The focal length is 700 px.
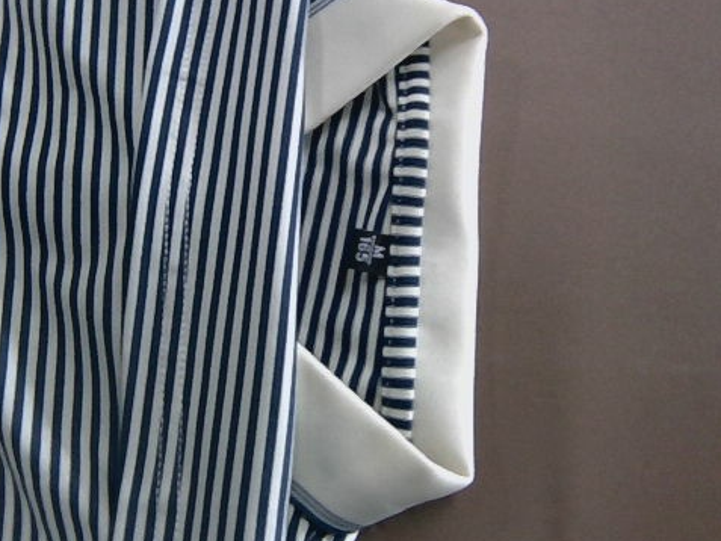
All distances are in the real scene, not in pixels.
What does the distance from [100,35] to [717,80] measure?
220 millimetres

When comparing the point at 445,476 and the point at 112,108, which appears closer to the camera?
the point at 445,476

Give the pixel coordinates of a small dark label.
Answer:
(365, 253)

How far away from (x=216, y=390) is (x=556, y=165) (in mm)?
140

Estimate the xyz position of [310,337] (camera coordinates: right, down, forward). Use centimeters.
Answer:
(-1.7, 2.3, 23.7)

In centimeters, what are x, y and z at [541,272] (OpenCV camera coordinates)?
(6.2, 0.1, 24.5)

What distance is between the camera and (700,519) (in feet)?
0.776

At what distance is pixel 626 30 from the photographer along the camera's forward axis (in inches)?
10.08

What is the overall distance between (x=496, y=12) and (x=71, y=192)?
6.47 inches

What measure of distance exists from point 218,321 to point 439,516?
9.7 cm

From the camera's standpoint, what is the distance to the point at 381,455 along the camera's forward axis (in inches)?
8.63

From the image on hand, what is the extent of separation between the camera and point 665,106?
0.253 meters

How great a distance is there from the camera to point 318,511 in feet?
0.729

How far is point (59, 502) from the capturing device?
0.724ft

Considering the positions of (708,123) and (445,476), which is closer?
(445,476)

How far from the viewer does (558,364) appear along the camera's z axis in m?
0.241

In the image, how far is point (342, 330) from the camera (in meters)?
0.235
